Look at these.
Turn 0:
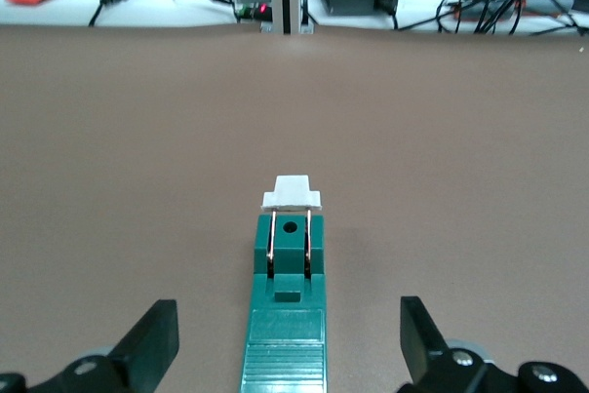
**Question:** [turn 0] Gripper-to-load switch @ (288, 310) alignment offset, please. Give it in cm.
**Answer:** left: 0.4 cm, down: 2.1 cm

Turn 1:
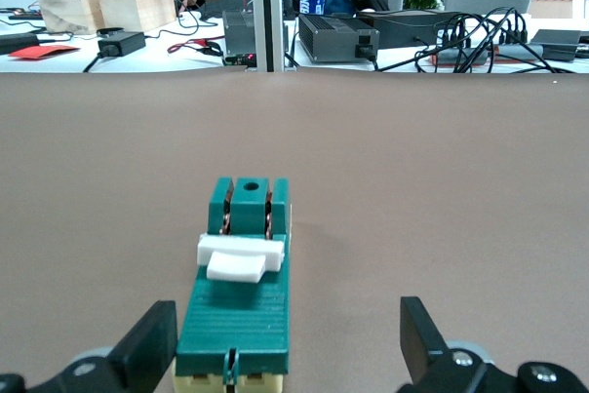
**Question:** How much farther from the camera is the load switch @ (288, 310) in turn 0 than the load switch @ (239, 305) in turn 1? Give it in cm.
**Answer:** 4.6 cm

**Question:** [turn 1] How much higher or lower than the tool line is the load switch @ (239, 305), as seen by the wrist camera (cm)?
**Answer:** up: 0.3 cm

